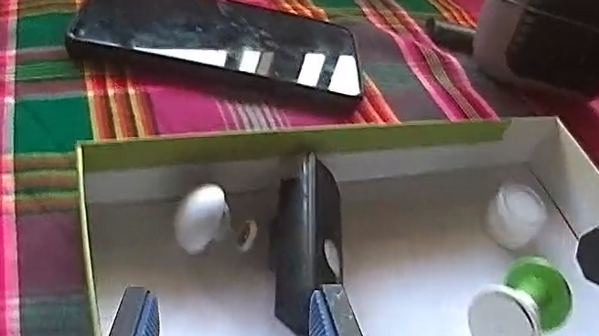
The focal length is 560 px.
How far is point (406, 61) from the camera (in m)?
0.341
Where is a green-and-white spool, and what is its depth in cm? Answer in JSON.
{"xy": [520, 315], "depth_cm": 17.5}
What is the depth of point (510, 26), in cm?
30.9
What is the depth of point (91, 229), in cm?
21.3
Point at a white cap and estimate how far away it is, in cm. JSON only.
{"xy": [516, 215], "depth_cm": 23.3}
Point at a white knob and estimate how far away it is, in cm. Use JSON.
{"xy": [202, 219], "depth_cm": 19.8}
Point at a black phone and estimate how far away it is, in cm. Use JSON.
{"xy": [214, 55], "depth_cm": 29.1}
